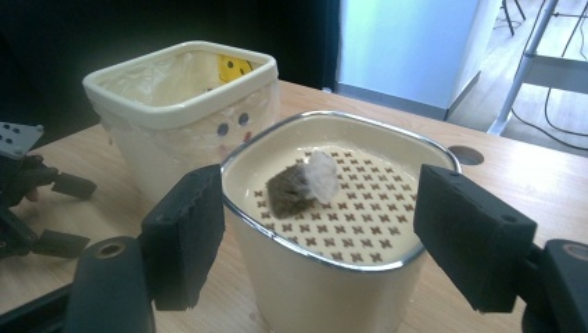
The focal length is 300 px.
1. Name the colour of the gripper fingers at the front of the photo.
The gripper fingers are black.
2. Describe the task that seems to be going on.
A gripper seems to be grasping or handling a cream container with a small brown and white clump in it.
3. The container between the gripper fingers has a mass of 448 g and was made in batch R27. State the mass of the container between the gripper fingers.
The container has a mass of 448 g.
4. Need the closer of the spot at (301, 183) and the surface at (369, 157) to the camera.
The spot at (301, 183).
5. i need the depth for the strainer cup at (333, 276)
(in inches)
Approximately 5.8 in.
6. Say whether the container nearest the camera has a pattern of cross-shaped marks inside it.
Yes, there is a pattern of cross-shaped marks inside the nearest container.
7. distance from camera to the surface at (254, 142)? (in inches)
Approximately 9.1 in.
